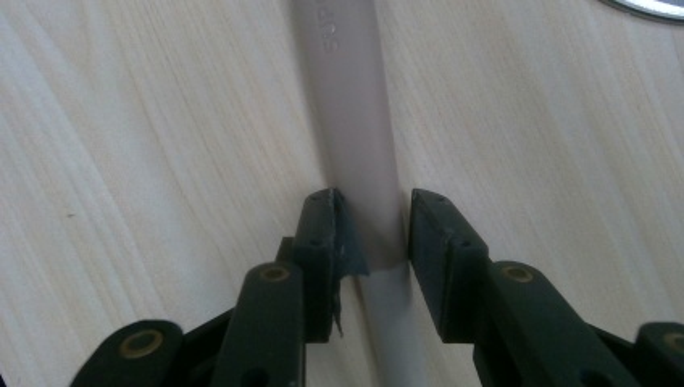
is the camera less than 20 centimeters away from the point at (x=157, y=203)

yes

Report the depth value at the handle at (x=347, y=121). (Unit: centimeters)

Estimated at 9.3 centimeters.

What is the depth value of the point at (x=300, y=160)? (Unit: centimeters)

I'd estimate 11.6 centimeters.

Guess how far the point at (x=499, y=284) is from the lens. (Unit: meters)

Depth: 0.065 meters.

